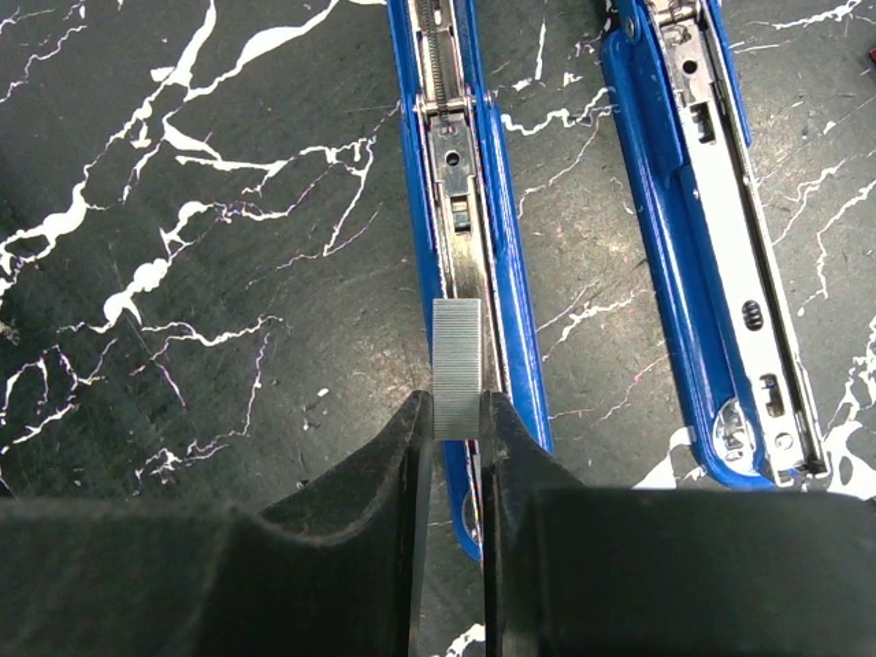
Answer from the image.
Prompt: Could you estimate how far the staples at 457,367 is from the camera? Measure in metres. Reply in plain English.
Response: Its depth is about 0.145 m.

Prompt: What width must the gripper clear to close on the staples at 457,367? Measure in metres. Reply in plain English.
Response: The staples at 457,367: about 0.012 m.

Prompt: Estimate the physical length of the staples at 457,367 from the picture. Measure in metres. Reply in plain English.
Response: It measures roughly 0.035 m.

